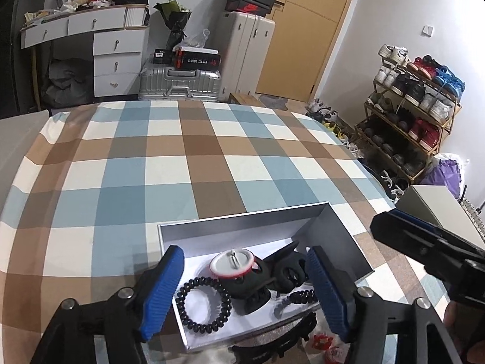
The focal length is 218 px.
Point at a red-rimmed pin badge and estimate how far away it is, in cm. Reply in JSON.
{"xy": [232, 264], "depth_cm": 18.6}
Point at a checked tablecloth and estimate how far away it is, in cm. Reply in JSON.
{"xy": [174, 151], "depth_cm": 33.2}
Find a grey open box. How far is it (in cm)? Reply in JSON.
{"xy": [245, 225], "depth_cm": 20.5}
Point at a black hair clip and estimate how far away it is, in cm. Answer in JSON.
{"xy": [274, 345], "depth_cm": 16.1}
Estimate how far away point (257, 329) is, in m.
0.123
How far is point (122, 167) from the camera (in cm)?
27.8
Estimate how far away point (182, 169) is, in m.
0.308
